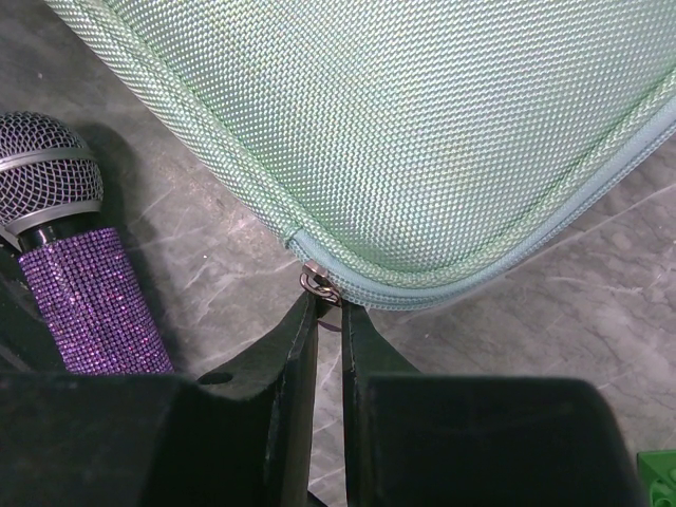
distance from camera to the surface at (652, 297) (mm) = 203
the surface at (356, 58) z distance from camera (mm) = 115
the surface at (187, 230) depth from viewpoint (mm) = 214
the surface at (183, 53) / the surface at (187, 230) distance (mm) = 112
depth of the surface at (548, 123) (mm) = 111
